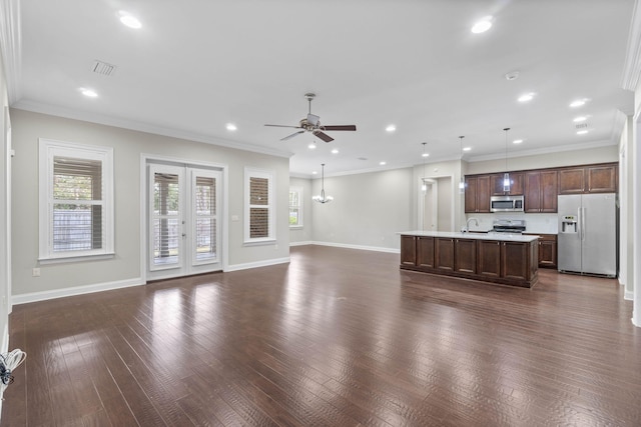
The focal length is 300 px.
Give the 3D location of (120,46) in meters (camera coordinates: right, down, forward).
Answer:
(-1.97, -1.65, 2.96)

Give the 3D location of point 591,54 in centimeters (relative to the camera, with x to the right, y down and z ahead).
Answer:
(275, -162, 305)

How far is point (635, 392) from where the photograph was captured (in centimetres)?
219

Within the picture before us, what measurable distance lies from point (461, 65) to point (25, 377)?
4.97 metres

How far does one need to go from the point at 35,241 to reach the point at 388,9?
218 inches

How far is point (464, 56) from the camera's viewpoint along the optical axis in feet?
10.2

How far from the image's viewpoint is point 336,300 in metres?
4.50

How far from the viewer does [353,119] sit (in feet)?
16.9

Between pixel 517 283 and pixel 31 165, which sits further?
pixel 517 283

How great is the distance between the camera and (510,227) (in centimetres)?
770

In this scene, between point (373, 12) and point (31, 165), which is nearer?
point (373, 12)

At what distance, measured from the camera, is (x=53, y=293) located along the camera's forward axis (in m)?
4.58

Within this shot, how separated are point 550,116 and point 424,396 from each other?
5133 mm

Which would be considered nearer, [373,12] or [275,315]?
[373,12]

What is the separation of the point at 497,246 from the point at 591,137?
11.2ft

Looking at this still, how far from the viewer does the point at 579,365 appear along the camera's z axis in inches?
102

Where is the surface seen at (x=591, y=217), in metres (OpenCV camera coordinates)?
(5.54, 0.08, 6.14)

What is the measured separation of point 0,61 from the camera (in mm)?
2596

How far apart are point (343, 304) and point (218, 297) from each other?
1.94 metres

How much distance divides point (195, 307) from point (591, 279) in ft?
23.8

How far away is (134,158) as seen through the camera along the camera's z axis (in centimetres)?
541

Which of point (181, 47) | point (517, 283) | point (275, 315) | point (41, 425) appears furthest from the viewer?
point (517, 283)

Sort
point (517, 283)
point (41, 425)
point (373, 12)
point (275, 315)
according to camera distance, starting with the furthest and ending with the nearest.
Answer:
point (517, 283) > point (275, 315) > point (373, 12) > point (41, 425)
